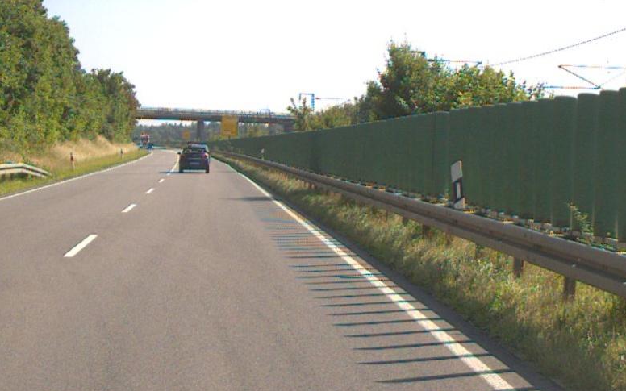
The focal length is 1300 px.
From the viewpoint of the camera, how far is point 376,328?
35.9 ft

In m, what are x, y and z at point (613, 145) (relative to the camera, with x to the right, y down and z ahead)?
(2.56, -0.41, 11.24)

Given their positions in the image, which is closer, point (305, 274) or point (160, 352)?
point (160, 352)

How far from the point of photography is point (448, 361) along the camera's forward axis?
948 cm

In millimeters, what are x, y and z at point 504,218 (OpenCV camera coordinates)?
(2241, 250, 15448)

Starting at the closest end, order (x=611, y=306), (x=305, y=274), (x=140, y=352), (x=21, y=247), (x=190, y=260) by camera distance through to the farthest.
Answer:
(x=140, y=352)
(x=611, y=306)
(x=305, y=274)
(x=190, y=260)
(x=21, y=247)

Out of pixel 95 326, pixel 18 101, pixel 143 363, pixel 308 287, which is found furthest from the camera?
pixel 18 101

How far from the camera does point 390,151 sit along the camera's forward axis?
23867 millimetres

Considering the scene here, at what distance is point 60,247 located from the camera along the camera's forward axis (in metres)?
18.5

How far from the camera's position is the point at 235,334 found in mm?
10420

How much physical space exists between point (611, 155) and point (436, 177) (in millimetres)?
7954

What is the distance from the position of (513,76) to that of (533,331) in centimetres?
1793

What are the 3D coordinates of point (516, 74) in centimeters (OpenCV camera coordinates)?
(493, -280, 3179)

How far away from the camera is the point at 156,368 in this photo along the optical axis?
878 cm

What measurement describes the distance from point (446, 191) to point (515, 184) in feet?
14.8

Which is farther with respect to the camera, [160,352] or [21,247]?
[21,247]

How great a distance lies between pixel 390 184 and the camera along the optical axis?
2381 cm

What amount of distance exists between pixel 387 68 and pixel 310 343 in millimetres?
30325

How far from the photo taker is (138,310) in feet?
38.9

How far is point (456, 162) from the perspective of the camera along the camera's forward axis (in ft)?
58.7

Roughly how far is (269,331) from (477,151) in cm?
655

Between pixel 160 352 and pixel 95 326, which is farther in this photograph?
pixel 95 326

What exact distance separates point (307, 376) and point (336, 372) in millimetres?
270
